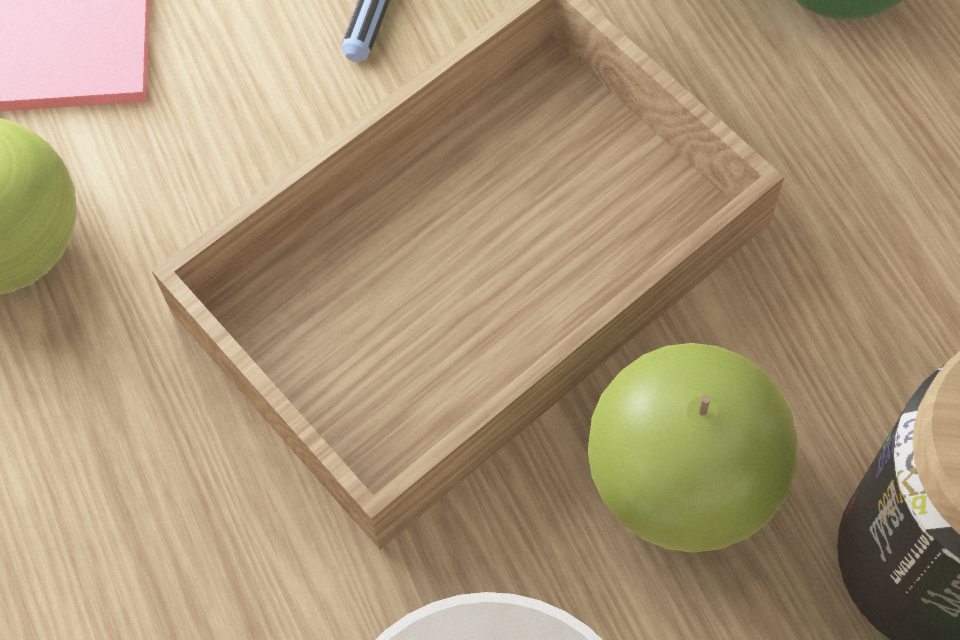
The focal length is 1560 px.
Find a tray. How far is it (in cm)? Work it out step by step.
Location: (467, 254)
Edges: (261, 414), (667, 74)
Span in the image = √((667 − 261)² + (414 − 74)²) = 530 px
Real span ≈ 18.4 cm
Depth = focal length × real span ÷ span in the image = 1560 × 18.4 ÷ 530 = 54.2 cm
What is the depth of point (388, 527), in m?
0.500
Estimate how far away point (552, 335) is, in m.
0.540
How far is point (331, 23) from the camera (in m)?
0.601
